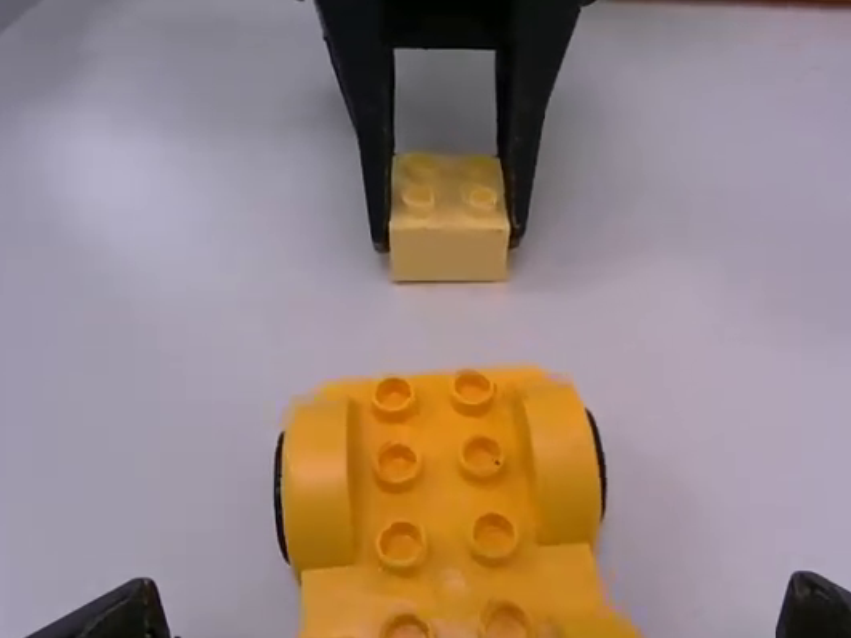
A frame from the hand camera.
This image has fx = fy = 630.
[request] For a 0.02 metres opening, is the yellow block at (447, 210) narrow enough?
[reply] No
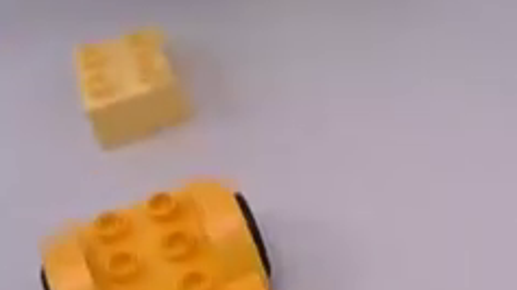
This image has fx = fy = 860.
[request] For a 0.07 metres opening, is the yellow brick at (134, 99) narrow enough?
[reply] Yes
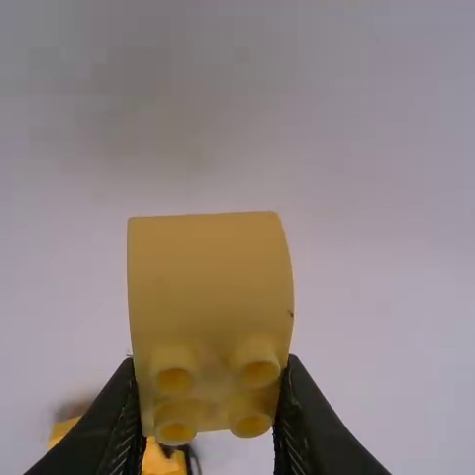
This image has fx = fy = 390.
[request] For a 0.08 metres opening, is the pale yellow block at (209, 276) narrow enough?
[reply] Yes
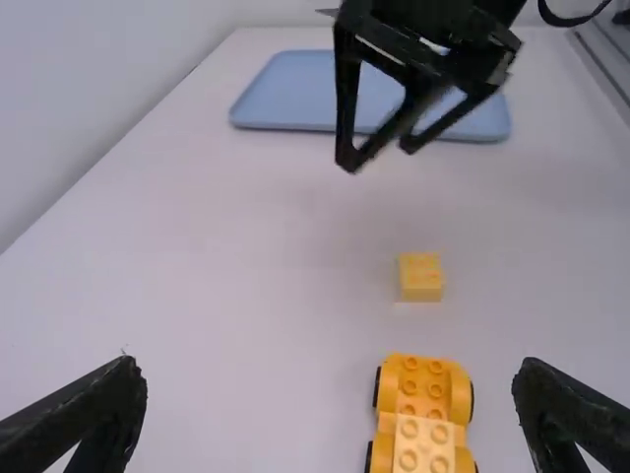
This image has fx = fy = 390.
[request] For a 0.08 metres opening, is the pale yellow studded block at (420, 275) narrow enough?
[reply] Yes
